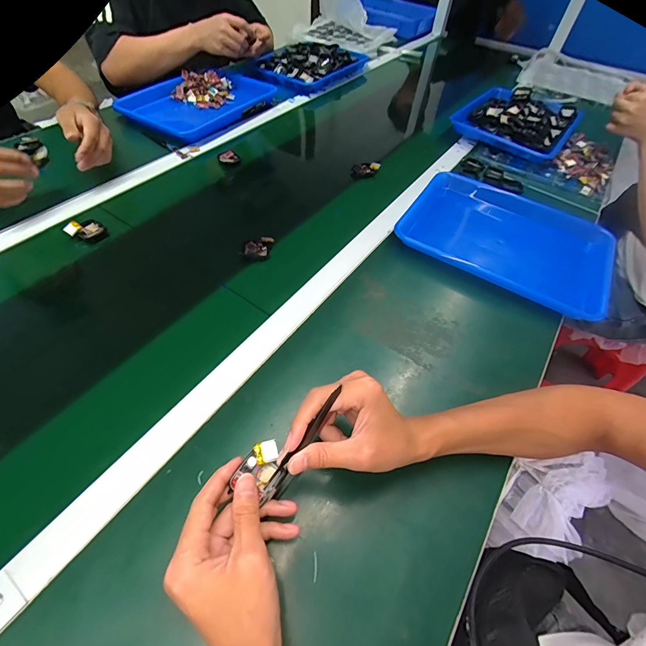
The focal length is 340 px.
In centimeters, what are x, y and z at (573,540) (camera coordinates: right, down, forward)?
(58.0, 50.3, 79.3)

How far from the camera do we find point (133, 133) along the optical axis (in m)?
0.792

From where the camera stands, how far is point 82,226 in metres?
0.550

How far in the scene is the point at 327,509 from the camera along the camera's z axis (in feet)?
1.108

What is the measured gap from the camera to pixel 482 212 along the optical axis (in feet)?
2.222

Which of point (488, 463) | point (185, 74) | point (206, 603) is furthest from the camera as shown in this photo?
point (185, 74)

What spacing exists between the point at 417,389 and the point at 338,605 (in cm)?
23.0

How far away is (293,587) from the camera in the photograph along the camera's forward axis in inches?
11.87

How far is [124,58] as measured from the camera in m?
0.826

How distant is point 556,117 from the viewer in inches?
32.74

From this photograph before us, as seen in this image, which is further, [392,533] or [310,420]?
[392,533]

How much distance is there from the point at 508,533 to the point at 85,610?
81.4 cm

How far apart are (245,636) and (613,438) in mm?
379

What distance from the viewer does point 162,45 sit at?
0.815 m

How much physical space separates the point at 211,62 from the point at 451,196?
949 millimetres

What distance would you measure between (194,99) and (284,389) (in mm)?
795

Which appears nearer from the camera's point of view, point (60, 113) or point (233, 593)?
point (233, 593)

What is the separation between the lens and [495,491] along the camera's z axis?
35.9cm

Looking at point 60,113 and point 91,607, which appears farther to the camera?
point 60,113

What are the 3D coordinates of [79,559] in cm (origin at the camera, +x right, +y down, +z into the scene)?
(-21.5, 20.9, 30.3)

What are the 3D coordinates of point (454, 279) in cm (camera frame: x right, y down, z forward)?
(21.3, -7.1, 55.6)

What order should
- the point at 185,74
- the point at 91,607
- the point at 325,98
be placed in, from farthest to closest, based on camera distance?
the point at 325,98
the point at 185,74
the point at 91,607

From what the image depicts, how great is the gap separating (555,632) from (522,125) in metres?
0.891
